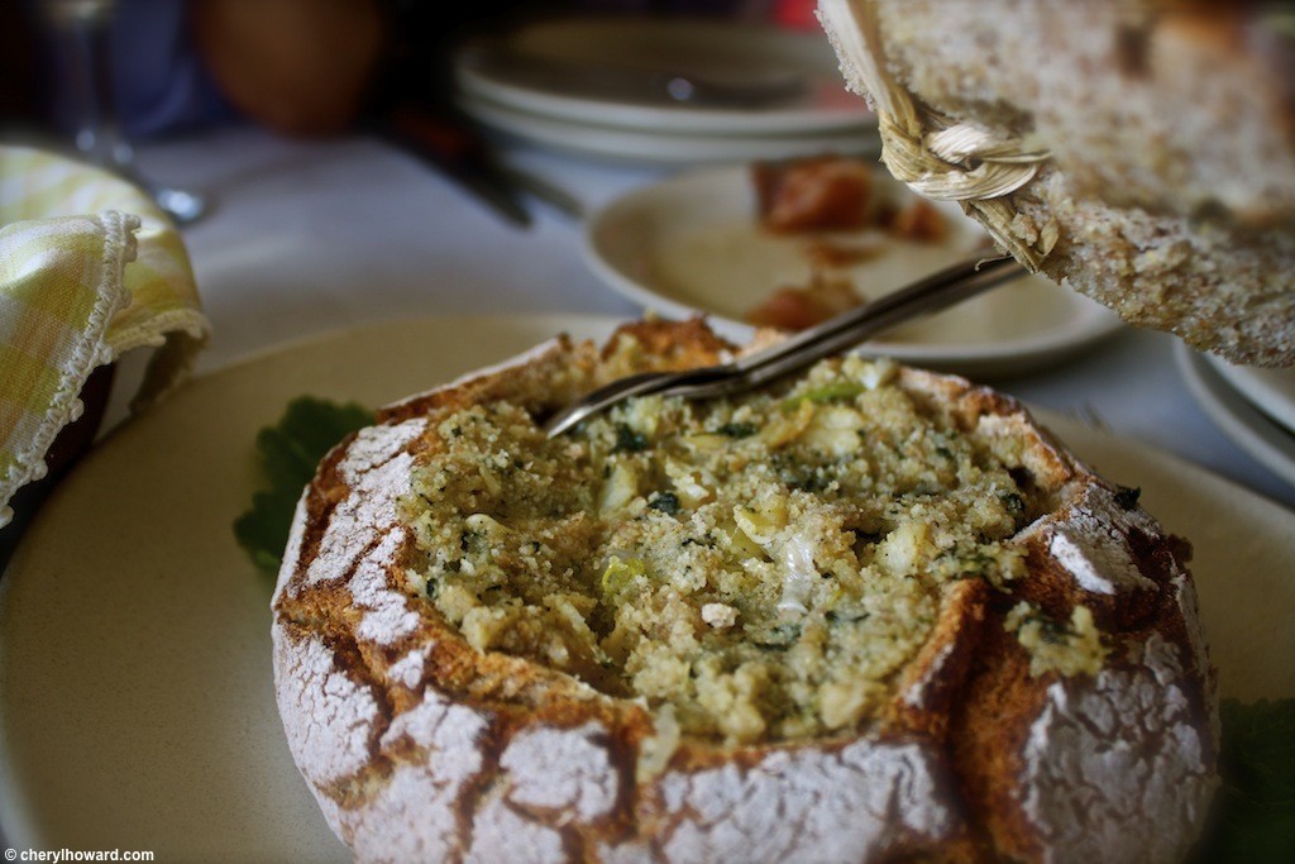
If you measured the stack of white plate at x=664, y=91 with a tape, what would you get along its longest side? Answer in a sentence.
It comes to about 18.7 cm.
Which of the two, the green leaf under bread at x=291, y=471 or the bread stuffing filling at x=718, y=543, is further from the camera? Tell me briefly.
The green leaf under bread, I'd say.
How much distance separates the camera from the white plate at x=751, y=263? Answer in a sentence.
I'd estimate 63.2 cm.
